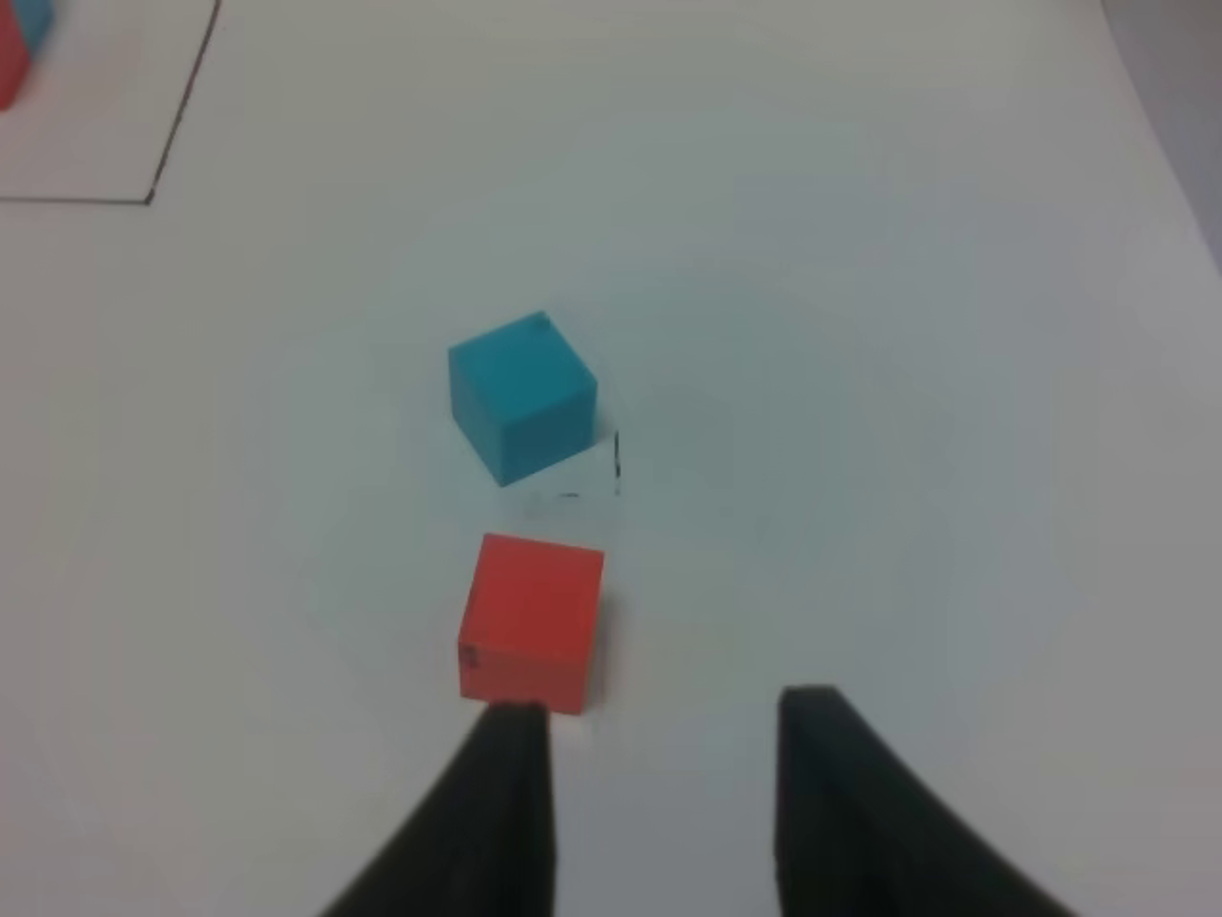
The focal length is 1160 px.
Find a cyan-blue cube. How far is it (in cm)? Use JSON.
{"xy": [524, 392], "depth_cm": 41.6}
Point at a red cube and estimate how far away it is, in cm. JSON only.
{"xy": [531, 606], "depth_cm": 36.4}
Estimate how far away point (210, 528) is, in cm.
42.2
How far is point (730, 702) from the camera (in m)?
0.397
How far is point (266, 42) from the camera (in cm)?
60.2
